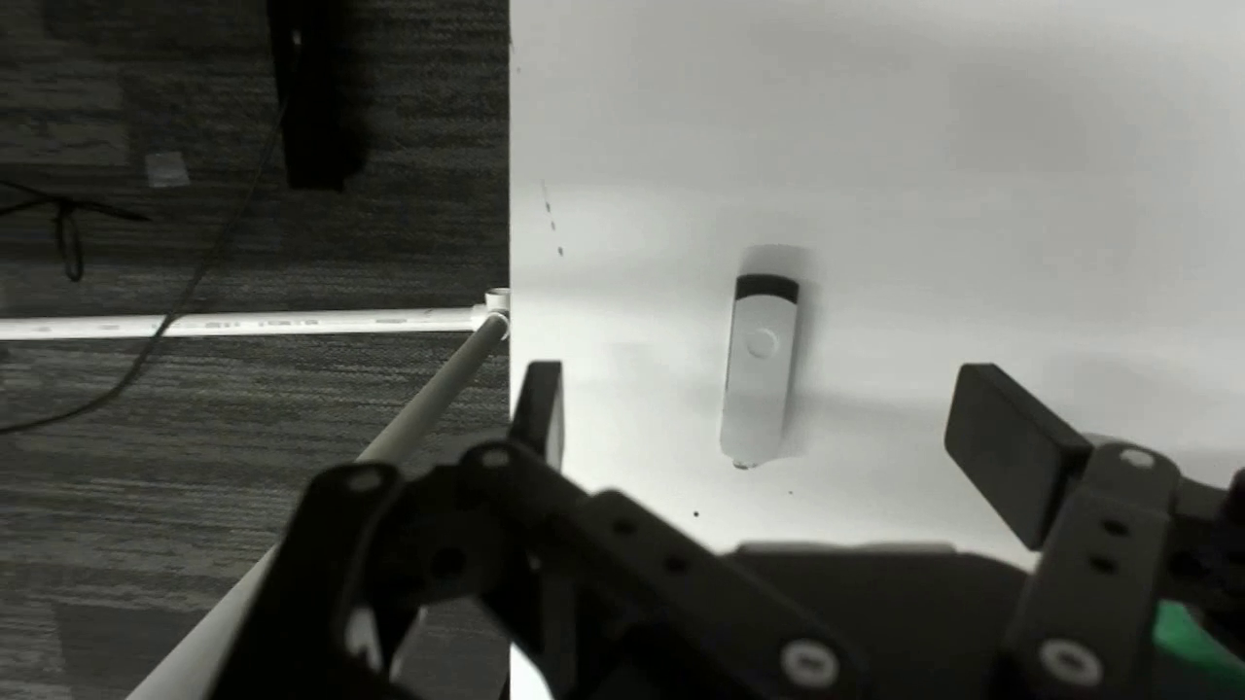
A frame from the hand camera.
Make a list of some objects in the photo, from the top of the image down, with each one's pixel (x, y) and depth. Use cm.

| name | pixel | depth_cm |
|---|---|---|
| black cable | [67, 235] | 106.7 |
| white pvc pipe | [426, 320] | 102.6 |
| white usb flash drive | [764, 321] | 20.2 |
| white pvc pipe | [189, 671] | 37.8 |

